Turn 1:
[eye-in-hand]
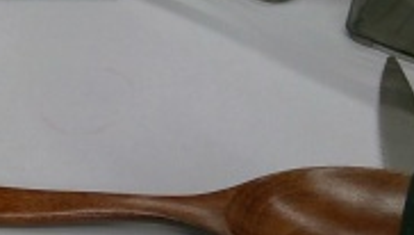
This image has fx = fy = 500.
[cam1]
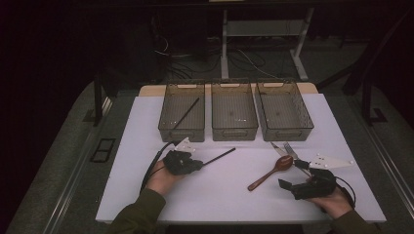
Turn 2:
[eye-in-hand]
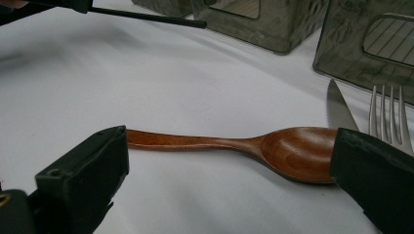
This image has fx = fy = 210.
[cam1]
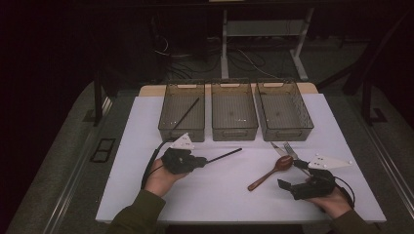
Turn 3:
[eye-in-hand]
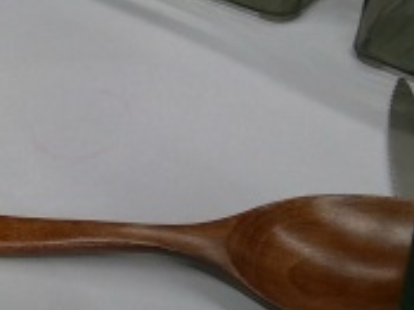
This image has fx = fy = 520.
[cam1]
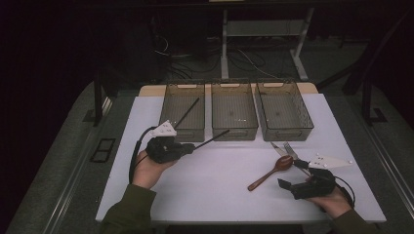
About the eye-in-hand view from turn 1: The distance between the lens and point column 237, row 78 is 207 millimeters.
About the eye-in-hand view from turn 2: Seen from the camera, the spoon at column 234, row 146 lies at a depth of 150 millimeters.
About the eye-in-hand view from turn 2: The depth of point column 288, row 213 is 124 millimeters.
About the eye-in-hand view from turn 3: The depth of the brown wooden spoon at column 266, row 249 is 143 millimeters.
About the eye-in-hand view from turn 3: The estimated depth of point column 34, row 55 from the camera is 229 millimeters.
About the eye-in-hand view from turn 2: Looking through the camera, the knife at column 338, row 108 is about 168 millimeters away.
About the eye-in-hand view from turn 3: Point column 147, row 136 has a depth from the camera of 192 millimeters.
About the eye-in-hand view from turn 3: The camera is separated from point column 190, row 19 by 243 millimeters.
